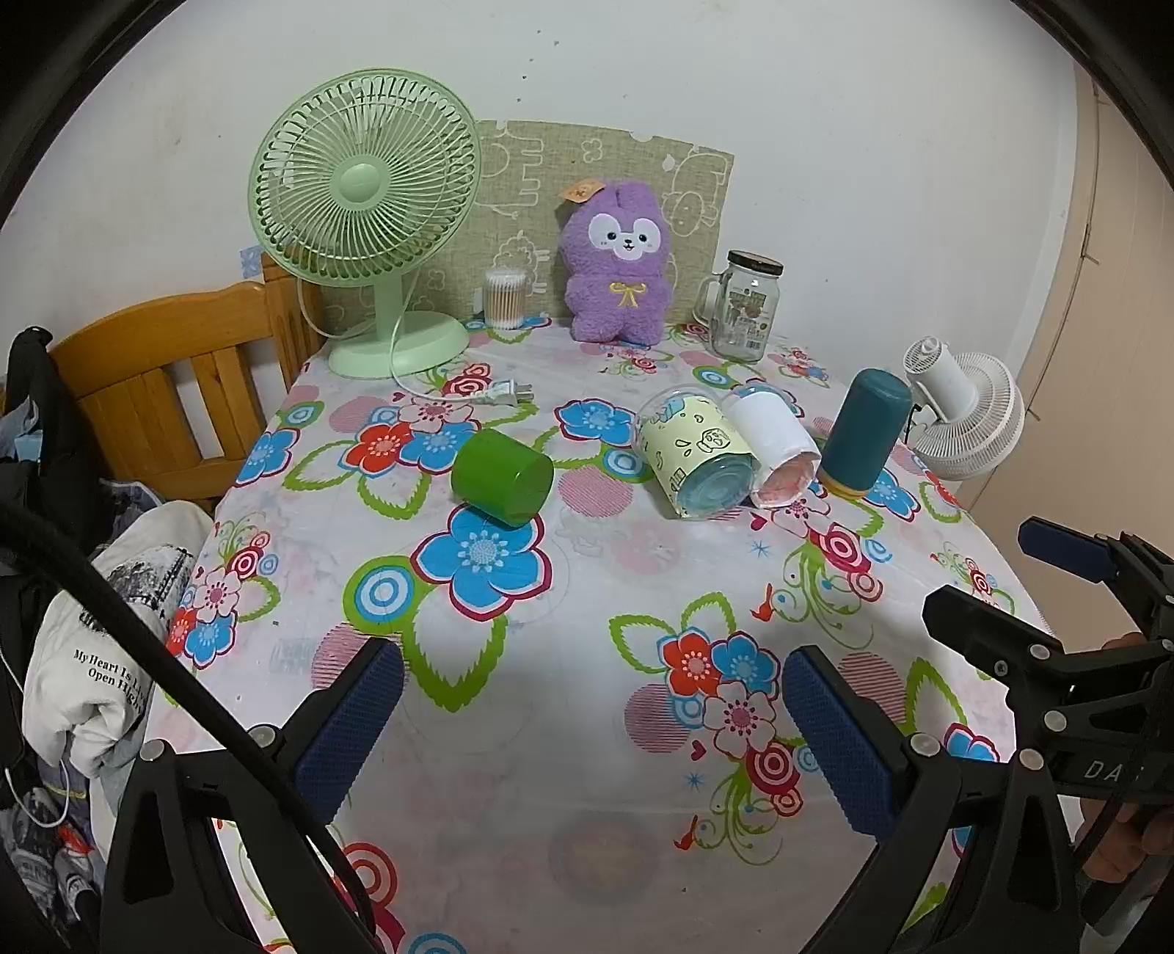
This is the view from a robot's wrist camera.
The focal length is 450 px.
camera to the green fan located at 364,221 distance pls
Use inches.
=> approximately 11.3 inches
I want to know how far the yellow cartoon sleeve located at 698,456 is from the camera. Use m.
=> approximately 0.275 metres
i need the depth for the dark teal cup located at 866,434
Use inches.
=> approximately 12.4 inches
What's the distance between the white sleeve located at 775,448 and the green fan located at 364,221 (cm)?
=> approximately 38.0 centimetres
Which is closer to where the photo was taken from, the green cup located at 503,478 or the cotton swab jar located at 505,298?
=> the green cup
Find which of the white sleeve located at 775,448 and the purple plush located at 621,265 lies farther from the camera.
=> the purple plush
